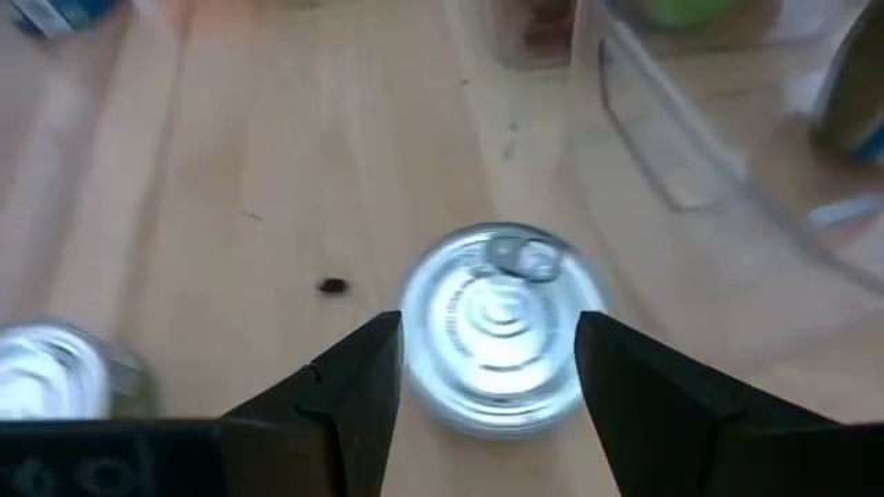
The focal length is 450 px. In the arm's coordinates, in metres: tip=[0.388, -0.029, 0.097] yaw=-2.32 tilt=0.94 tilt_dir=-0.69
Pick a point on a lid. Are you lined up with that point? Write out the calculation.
Lid: pixel (504, 325)
Where the gripper would land if lowered straight down: (487, 389)
Offset right in the picture ≈ 0.007 m
Offset up in the picture ≈ 0.024 m
Picture right, in the arm's axes = (cos(yaw), sin(yaw)) = (cos(-2.32), sin(-2.32)) = (-0.681, -0.732)
Picture up, in the arm's axes = (-sin(yaw), cos(yaw)) = (0.732, -0.681)
Move = offset right · picture right + offset up · picture up = 0.007 · (-0.681, -0.732) + 0.024 · (0.732, -0.681) = (0.013, -0.021) m
Target = tip + move = (0.388, -0.029) + (0.013, -0.021) = (0.401, -0.050) m
Distance to move = √(0.013² + (-0.021)²) = 0.025 m
Lined up (within 0.02 m)? 0.025 ≥ 0.02, so no
